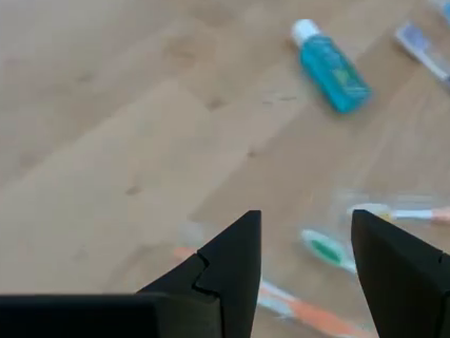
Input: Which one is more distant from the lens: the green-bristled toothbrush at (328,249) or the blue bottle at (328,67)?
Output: The blue bottle
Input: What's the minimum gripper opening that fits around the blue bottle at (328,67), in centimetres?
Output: 3.3 centimetres
